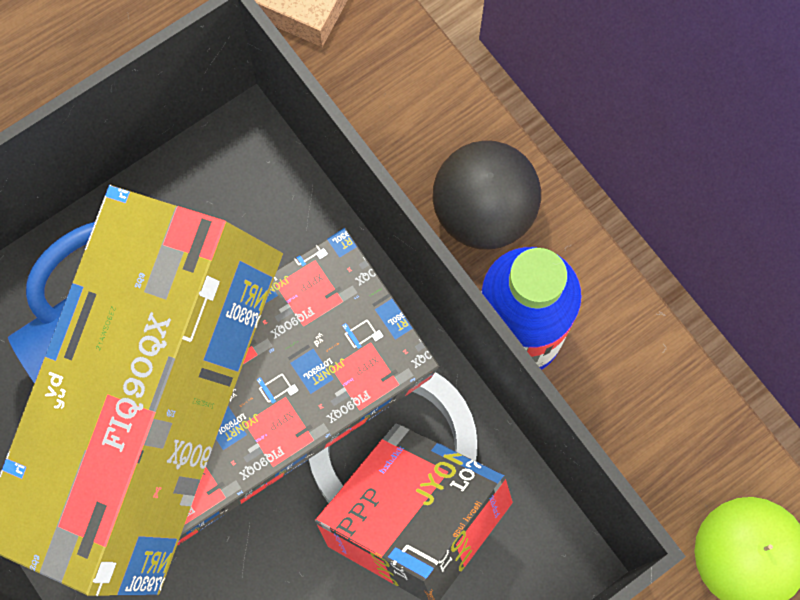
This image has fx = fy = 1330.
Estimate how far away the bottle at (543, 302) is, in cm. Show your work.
Physical size ≈ 5.6 cm
Edge pixels: (506, 254), (567, 333)
Apparent size = √((567 - 506)² + (333 - 254)²) = 100 px
Distance = focal length · physical size / apparent size = 1330 · 5.6 / 100 = 74.5 cm
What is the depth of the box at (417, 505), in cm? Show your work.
Physical size ≈ 8.1 cm
Edge pixels: (370, 570), (457, 452)
Apparent size = √((457 - 370)² + (570 - 452)²) = 147 px
Distance = focal length · physical size / apparent size = 1330 · 8.1 / 147 = 73.3 cm
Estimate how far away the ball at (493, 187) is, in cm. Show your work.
Physical size ≈ 6.5 cm
Edge pixels: (448, 233), (525, 156)
Apparent size = √((525 - 448)² + (233 - 156)²) = 109 px
Distance = focal length · physical size / apparent size = 1330 · 6.5 / 109 = 79.3 cm
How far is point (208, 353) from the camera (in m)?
0.66
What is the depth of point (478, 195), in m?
0.78
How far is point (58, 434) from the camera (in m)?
0.64
